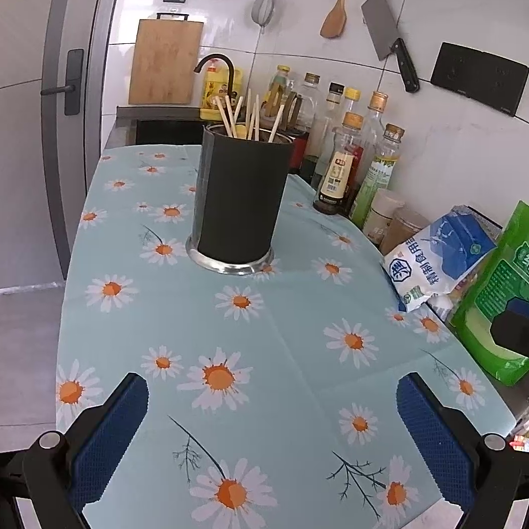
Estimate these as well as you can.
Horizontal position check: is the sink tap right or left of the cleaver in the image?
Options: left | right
left
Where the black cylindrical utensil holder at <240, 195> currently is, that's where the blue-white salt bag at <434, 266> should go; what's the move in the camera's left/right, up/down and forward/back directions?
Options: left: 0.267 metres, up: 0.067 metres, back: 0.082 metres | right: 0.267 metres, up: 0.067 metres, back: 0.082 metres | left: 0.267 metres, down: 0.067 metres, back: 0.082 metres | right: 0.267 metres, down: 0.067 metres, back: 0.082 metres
left: 0.267 metres, up: 0.067 metres, back: 0.082 metres
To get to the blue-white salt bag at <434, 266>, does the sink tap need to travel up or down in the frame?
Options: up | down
down
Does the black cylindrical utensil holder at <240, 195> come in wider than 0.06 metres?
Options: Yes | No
Yes
